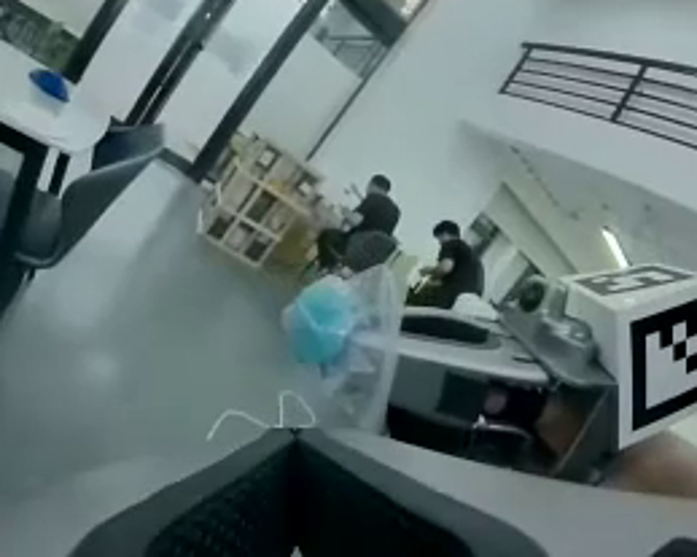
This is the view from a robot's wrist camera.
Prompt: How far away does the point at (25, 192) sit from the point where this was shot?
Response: 61.6 cm.

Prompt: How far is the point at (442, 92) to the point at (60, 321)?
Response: 428.4 cm.

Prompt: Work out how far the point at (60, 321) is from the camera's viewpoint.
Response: 116.4 cm.

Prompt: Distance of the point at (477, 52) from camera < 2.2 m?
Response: No.

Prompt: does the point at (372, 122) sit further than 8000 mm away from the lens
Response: No.

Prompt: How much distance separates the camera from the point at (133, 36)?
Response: 288.9 cm.

